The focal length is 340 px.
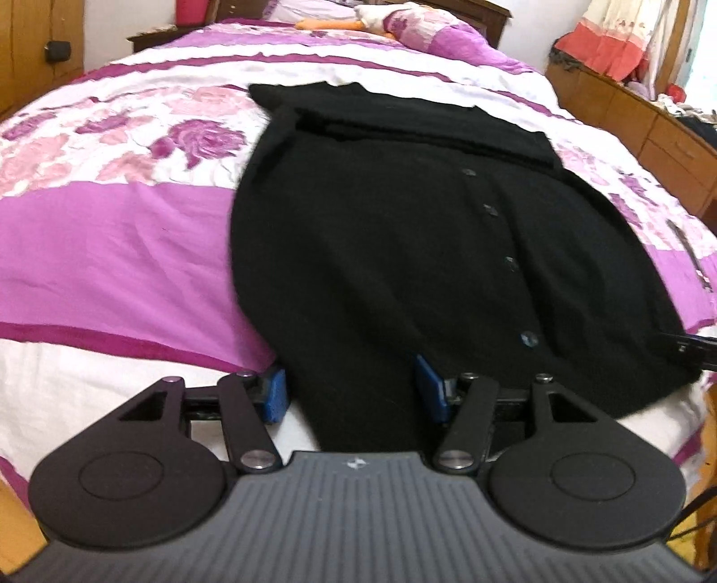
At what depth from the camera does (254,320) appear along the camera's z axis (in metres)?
0.15

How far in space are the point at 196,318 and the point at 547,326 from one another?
0.652ft

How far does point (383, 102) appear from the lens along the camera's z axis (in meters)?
0.37

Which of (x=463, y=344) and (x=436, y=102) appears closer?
(x=463, y=344)

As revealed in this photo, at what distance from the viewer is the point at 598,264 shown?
23.4 centimetres

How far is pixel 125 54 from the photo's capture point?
1.54m

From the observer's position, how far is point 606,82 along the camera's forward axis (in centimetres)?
140.6

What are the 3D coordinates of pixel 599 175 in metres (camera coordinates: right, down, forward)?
(0.431, -0.190, 0.463)

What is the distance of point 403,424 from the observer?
0.414 feet

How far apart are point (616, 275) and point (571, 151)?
369 millimetres

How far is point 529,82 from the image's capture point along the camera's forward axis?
2.821 ft

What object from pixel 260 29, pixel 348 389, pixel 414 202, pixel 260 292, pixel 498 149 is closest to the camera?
pixel 348 389

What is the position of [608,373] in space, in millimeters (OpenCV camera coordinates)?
(148, 54, 152)

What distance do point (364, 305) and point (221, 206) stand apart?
122 mm

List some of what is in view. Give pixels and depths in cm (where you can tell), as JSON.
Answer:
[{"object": "bed cover", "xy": [112, 250], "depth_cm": 16.7}, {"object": "pillow", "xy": [426, 27], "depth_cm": 99.6}, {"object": "black buttoned cardigan", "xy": [381, 233], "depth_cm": 20.6}, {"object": "wooden dresser", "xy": [628, 112]}]

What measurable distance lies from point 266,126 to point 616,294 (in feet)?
1.07

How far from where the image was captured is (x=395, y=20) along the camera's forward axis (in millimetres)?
1116

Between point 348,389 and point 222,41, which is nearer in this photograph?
point 348,389
